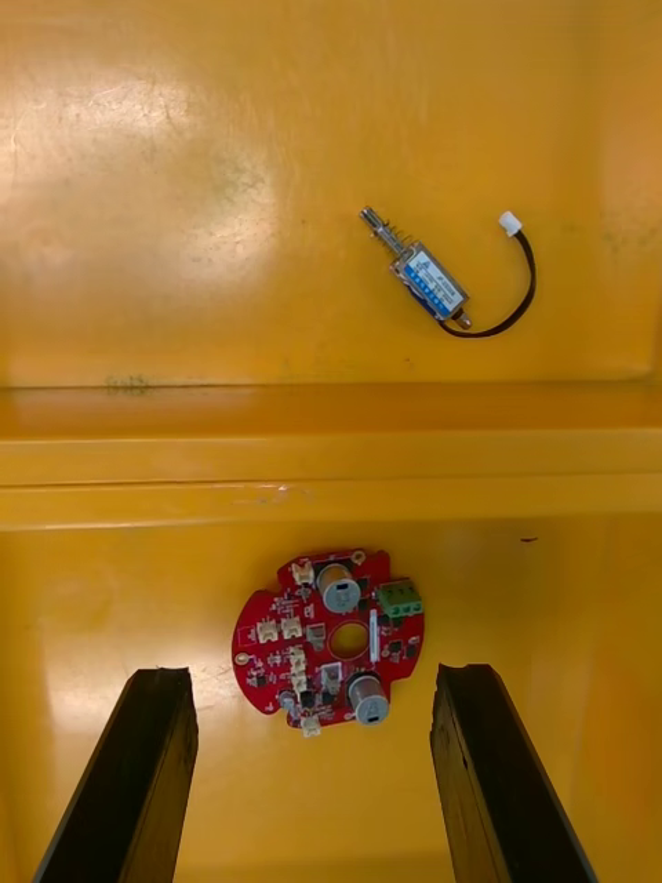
Edge to edge, the circuit board seen at (295,649) spans 0.090 m.
The circuit board seen at (295,649) appears at a camera distance of 0.246 m.
